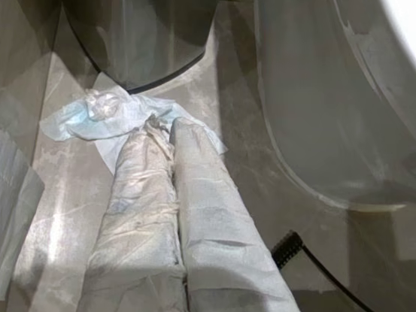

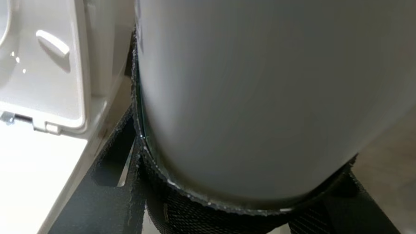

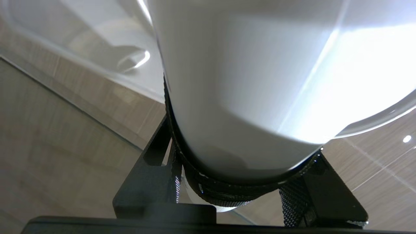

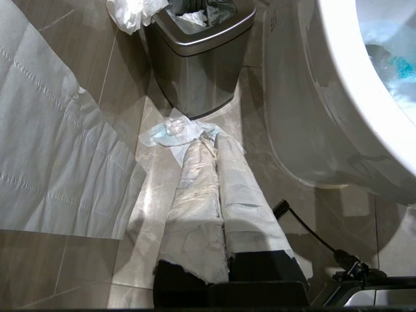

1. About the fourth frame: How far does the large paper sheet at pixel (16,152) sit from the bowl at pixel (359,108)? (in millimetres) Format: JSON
{"answer_mm": 342}
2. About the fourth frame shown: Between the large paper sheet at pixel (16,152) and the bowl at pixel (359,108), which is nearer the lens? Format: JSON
{"answer": "large paper sheet"}
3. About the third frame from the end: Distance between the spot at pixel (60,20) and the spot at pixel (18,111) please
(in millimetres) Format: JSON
{"answer_mm": 201}
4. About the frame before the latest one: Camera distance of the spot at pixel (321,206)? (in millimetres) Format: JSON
{"answer_mm": 68}
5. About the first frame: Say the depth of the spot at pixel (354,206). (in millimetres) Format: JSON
{"answer_mm": 769}
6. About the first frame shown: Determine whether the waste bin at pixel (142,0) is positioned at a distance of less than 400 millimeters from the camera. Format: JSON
{"answer": false}
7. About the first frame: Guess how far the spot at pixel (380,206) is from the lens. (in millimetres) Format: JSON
{"answer_mm": 777}
